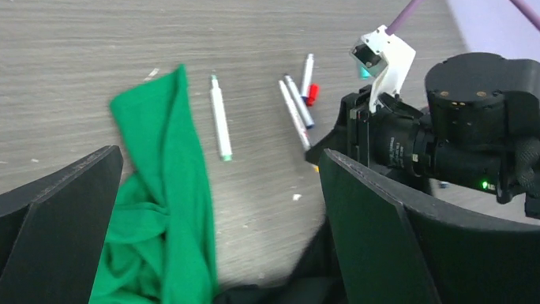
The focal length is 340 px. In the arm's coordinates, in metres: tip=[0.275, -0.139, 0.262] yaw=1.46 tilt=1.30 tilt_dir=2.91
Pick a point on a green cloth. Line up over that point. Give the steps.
Green cloth: pixel (158, 268)
Spot straight below the gripper: (136, 211)
Error right in the picture ≈ 0.027 m
Error up in the picture ≈ -0.048 m
Picture right, in the arm's axes = (cos(yaw), sin(yaw)) = (cos(1.46), sin(1.46)) = (0.111, 0.994)
Picture up, in the arm's axes = (-sin(yaw), cos(yaw)) = (-0.994, 0.111)
Move = error right * picture right + error up * picture up = 0.027 * (0.111, 0.994) + (-0.048) * (-0.994, 0.111) = (0.051, 0.022) m
Goal = tip + move = (0.275, -0.139) + (0.051, 0.022) = (0.326, -0.117) m
Distance to move = sqrt(0.051^2 + 0.022^2) = 0.056 m
Already lined up (within 0.02 m)? 0.056 >= 0.02, so no
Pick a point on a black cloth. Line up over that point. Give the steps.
Black cloth: pixel (313, 286)
Spot straight below the gripper: (136, 211)
Error right in the picture ≈ 0.193 m
Error up in the picture ≈ -0.067 m
Picture right, in the arm's axes = (cos(yaw), sin(yaw)) = (cos(1.46), sin(1.46)) = (0.111, 0.994)
Picture up, in the arm's axes = (-sin(yaw), cos(yaw)) = (-0.994, 0.111)
Move = error right * picture right + error up * picture up = 0.193 * (0.111, 0.994) + (-0.067) * (-0.994, 0.111) = (0.088, 0.184) m
Goal = tip + move = (0.275, -0.139) + (0.088, 0.184) = (0.363, 0.045) m
Distance to move = sqrt(0.088^2 + 0.184^2) = 0.204 m
Already lined up (within 0.02 m)? 0.204 >= 0.02, so no
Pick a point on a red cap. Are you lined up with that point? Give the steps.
Red cap: pixel (313, 91)
Spot straight below the gripper: (136, 211)
Error right in the picture ≈ 0.238 m
Error up in the picture ≈ 0.183 m
Picture right, in the arm's axes = (cos(yaw), sin(yaw)) = (cos(1.46), sin(1.46)) = (0.111, 0.994)
Picture up, in the arm's axes = (-sin(yaw), cos(yaw)) = (-0.994, 0.111)
Move = error right * picture right + error up * picture up = 0.238 * (0.111, 0.994) + 0.183 * (-0.994, 0.111) = (-0.155, 0.257) m
Goal = tip + move = (0.275, -0.139) + (-0.155, 0.257) = (0.120, 0.118) m
Distance to move = sqrt((-0.155)^2 + 0.257^2) = 0.300 m
Lined up (within 0.02 m)? 0.300 >= 0.02, so no
